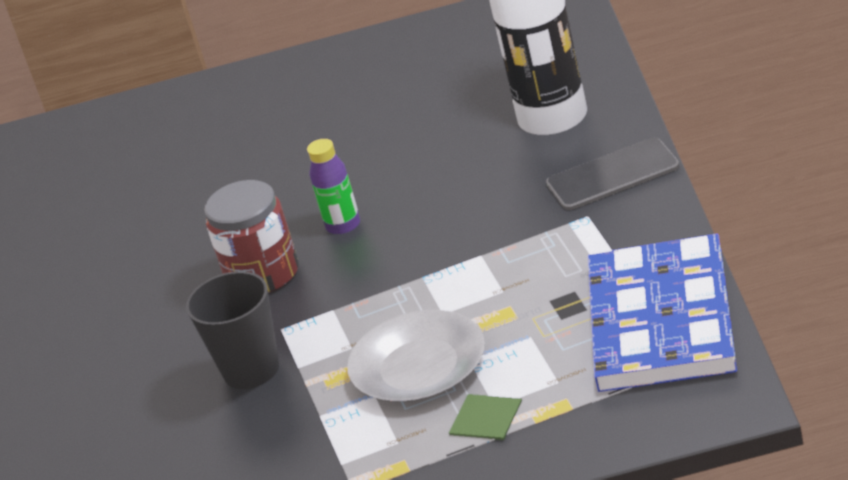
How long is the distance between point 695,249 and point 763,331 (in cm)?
129.3

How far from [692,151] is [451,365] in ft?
6.063

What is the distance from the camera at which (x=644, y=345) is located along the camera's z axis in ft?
7.801

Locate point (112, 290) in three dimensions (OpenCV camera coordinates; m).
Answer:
(-0.375, 0.061, 2.714)

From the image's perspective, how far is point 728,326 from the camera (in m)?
2.373

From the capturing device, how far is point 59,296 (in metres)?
2.728

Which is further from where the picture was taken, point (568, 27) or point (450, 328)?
point (568, 27)

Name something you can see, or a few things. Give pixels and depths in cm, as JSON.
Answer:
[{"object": "jar", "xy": [251, 232], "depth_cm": 258.4}, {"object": "book", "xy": [660, 314], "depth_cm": 241.3}]

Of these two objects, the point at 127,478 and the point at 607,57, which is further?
the point at 607,57

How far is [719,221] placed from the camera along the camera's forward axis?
4.018 meters

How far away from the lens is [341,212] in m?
2.688

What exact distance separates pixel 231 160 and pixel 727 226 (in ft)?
4.473

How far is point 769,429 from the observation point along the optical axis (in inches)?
89.21

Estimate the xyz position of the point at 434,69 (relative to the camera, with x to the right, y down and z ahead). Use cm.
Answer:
(1.4, -22.4, 296.1)

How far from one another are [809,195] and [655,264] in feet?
5.251

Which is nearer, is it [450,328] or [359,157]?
[450,328]

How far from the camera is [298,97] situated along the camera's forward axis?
2.979 m

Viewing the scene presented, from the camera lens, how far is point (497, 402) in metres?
2.383
